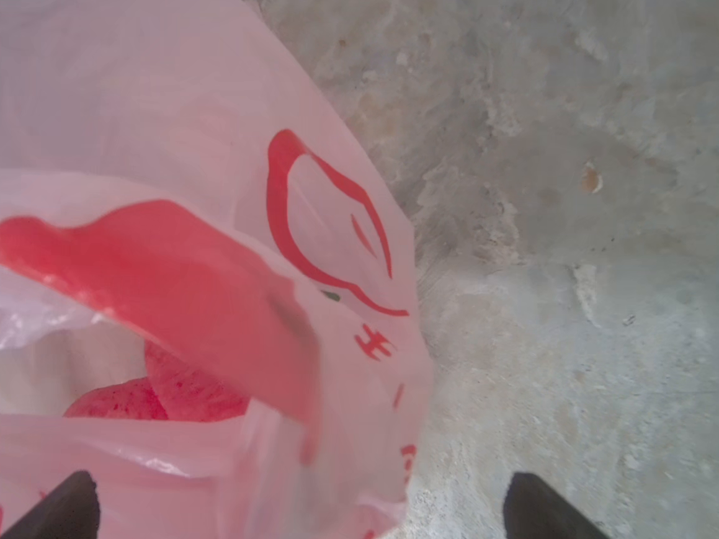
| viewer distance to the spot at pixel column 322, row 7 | 20.2cm |
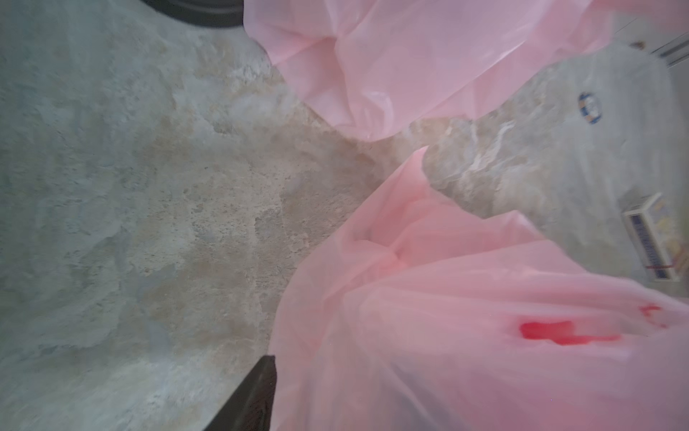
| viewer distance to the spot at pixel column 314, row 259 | 15.5cm |
